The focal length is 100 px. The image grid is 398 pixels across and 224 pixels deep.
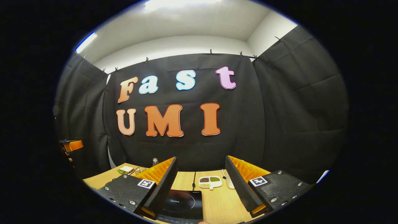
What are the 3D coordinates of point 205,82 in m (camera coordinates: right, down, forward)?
(0.052, -0.337, 0.877)

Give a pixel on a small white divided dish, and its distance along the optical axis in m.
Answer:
(210, 182), 0.531 m

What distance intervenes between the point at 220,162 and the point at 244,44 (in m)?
1.857

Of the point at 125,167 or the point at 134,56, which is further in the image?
the point at 134,56

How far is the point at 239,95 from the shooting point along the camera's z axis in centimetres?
86.8

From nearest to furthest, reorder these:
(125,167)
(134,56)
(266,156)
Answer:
1. (125,167)
2. (266,156)
3. (134,56)

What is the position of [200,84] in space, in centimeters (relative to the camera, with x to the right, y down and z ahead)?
(0.9, -31.1, 87.6)

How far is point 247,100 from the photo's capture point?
2.823 feet

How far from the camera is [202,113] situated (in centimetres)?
85.2

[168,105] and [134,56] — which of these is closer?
[168,105]

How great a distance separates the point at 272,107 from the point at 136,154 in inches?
57.12

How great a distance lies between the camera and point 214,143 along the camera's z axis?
2.717 feet

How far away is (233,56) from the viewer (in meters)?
0.929

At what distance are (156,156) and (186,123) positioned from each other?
1.575ft

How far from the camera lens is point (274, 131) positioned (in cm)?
71.1

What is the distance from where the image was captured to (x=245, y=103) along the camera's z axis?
2.816 ft

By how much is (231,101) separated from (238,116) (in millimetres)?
164

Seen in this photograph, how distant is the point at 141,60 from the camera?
96.6 cm

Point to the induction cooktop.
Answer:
[181,206]
